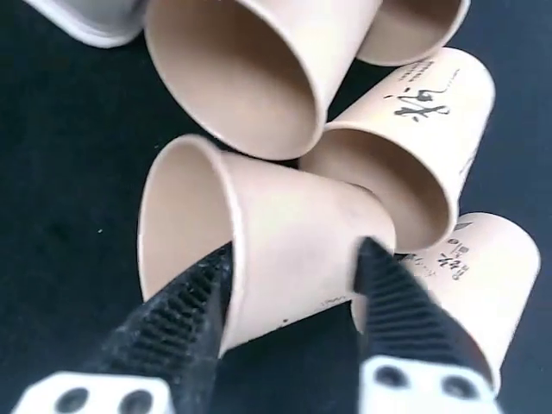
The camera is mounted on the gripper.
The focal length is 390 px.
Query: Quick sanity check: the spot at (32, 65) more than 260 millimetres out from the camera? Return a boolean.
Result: False
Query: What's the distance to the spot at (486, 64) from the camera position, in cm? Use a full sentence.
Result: Seen from the camera, the spot at (486, 64) lies at a depth of 29.1 centimetres.
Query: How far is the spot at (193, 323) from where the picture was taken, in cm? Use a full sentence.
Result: The depth of the spot at (193, 323) is 9.8 centimetres.
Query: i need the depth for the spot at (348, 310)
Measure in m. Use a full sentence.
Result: The estimated depth of the spot at (348, 310) from the camera is 0.224 metres.
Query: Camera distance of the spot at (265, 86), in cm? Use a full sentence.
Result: The spot at (265, 86) appears at a camera distance of 18.4 centimetres.
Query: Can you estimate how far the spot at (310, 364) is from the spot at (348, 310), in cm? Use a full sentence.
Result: Between the spot at (348, 310) and the spot at (310, 364), the distance is 3.6 centimetres.
